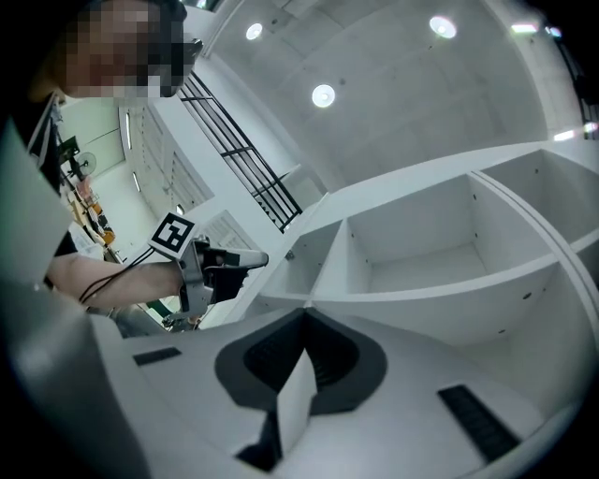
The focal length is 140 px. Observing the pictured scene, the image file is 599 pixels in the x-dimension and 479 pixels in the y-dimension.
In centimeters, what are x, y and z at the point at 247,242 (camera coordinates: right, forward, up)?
(-77.6, 185.2, -6.1)

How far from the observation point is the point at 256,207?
1884 millimetres

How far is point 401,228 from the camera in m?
0.402

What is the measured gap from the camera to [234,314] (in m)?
0.382

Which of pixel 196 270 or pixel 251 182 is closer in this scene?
pixel 196 270

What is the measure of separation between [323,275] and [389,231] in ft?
0.952

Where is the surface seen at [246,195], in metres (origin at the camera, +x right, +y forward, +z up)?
(-0.787, 1.805, 0.581)

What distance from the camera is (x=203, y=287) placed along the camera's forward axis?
176mm

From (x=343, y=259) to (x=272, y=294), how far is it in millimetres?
216

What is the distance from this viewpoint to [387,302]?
17.2 cm

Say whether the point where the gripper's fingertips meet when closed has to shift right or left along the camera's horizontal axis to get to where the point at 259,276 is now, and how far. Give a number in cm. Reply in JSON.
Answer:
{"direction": "left", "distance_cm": 15.4}

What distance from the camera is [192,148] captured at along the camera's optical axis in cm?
136.3

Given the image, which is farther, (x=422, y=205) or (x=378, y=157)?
(x=378, y=157)

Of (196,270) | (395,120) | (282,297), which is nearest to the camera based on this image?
(196,270)

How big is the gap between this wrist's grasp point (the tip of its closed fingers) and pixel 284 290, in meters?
0.482

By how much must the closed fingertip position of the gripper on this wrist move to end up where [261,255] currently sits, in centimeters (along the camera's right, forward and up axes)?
(-6.6, 12.9, 2.3)

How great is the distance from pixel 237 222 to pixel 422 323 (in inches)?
72.22

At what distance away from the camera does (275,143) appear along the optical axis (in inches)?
124.49

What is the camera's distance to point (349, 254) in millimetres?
424

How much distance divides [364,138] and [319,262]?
4.317 m

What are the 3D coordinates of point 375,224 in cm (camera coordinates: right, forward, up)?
(23.7, 43.7, 4.7)

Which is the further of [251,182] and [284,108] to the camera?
[284,108]

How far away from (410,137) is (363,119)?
4.482ft

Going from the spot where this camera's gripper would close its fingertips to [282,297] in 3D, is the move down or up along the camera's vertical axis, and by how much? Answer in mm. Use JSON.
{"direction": "down", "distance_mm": 87}

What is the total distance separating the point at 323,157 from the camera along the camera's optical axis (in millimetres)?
3776

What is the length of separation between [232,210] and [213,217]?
0.256m

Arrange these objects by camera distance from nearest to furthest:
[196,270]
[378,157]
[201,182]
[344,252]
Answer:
[196,270] → [344,252] → [201,182] → [378,157]
